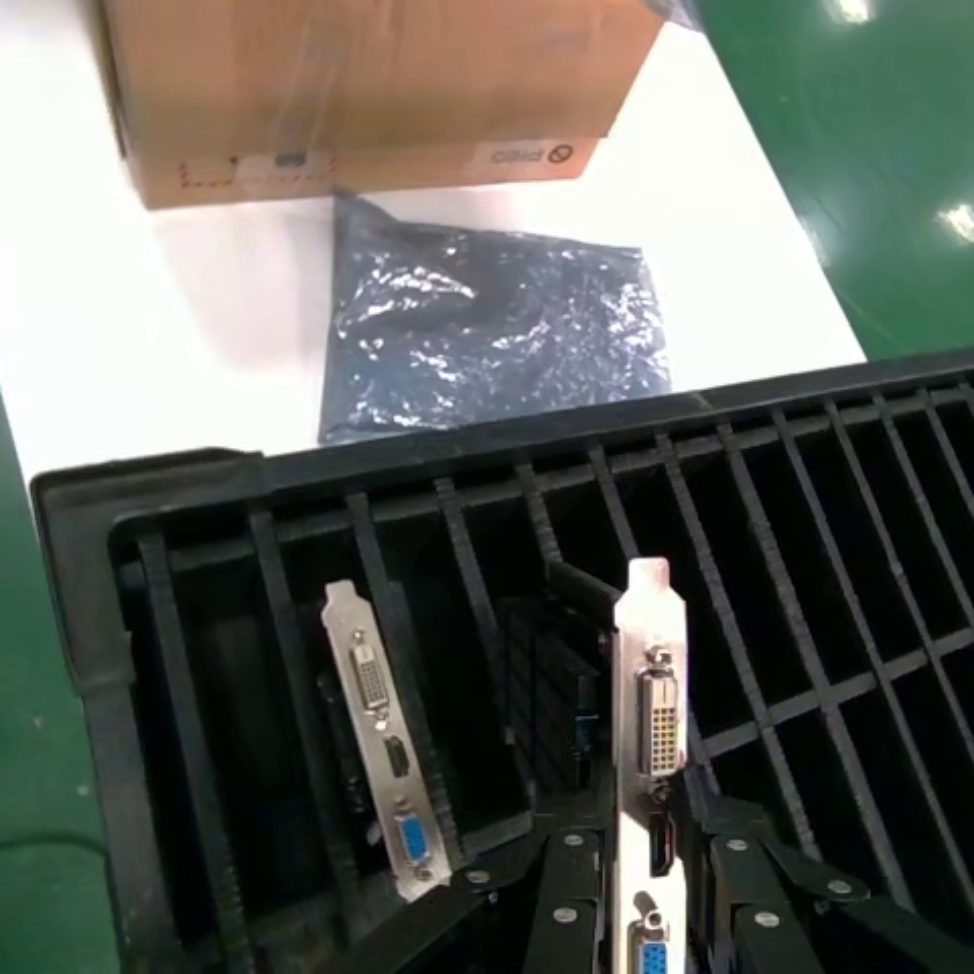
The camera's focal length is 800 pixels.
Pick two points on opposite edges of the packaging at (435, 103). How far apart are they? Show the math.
True size ≈ 29.9 cm
Endpoints: (118, 103), (621, 103)
Size in pixels = 621 − 118 = 503 px
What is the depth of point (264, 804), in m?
0.36
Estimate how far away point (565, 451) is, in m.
0.37
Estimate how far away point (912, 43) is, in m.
2.13
